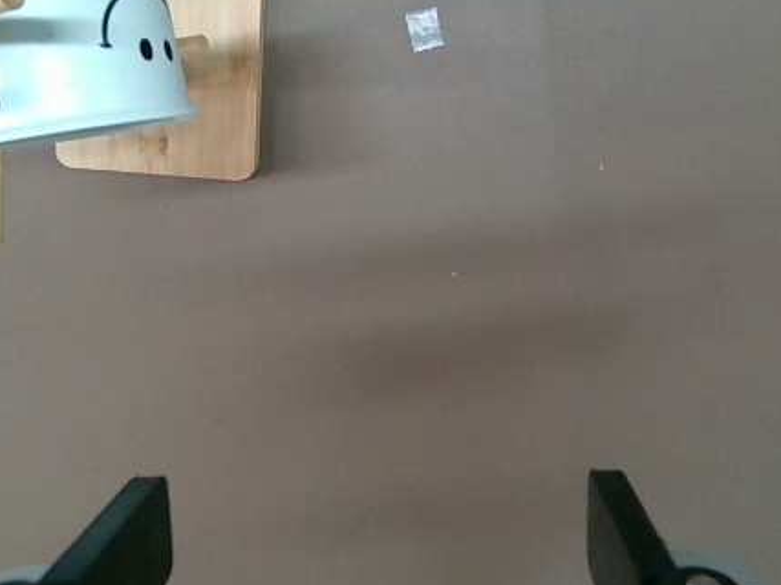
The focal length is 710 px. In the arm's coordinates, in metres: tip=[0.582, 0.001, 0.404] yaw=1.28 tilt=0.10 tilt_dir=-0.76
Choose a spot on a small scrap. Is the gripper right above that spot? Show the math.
Small scrap: at (427, 26)
Going straight down, the gripper lands at: (438, 209)
Gap right in the image ≈ -0.007 m
Gap up in the image ≈ 0.142 m
Image right, in the arm's axes = (cos(yaw), sin(yaw)) = (cos(1.28), sin(1.28)) = (0.287, 0.958)
Image up, in the arm's axes = (-sin(yaw), cos(yaw)) = (-0.958, 0.287)
Move = gap right × image right + gap up × image up = -0.007 × (0.287, 0.958) + 0.142 × (-0.958, 0.287) = (-0.138, 0.034) m
New position = tip + move = (0.582, 0.001) + (-0.138, 0.034) = (0.444, 0.035) m
Distance to move = √((-0.138)² + 0.034²) = 0.142 m
Lined up (within 0.02 m)? 0.142 ≥ 0.02, so no
